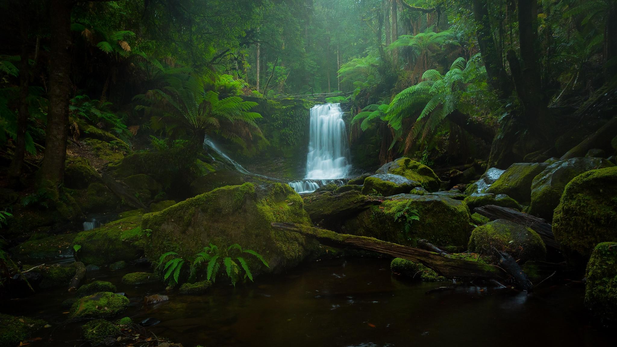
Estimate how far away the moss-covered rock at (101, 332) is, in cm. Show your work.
Edge pixels: (82, 332), (120, 332)
True size ≈ 31.5 cm
Size in pixels = 120 - 82 = 38 px
Focal length ≈ 310 px
Distance = focal length × true size / size in pixels = 310 × 31.5 / 38 = 257.0 cm
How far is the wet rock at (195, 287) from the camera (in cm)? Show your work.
Edge pixels: (178, 290), (212, 285)
True size ≈ 39.7 cm
Size in pixels = √((212 - 178)² + (290 - 285)²) = 34 px
Distance = focal length × true size / size in pixels = 310 × 39.7 / 34 = 362.0 cm
